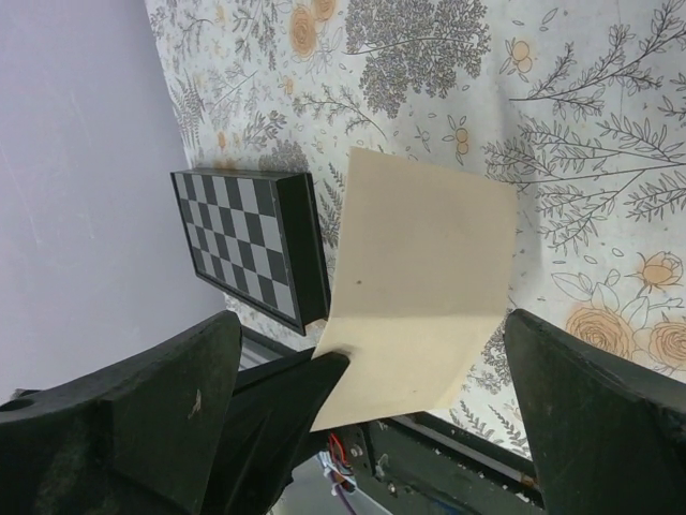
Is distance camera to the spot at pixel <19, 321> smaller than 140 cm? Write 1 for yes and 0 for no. 1
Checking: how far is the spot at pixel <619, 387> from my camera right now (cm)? Looks like 7.9 cm.
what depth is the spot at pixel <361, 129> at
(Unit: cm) The depth is 36.7 cm.
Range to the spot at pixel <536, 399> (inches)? The spot at pixel <536, 399> sits about 4.6 in away.
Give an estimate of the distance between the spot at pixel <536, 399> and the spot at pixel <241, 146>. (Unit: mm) Straight line: 492 mm.
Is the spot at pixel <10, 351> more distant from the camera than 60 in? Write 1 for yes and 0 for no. 0
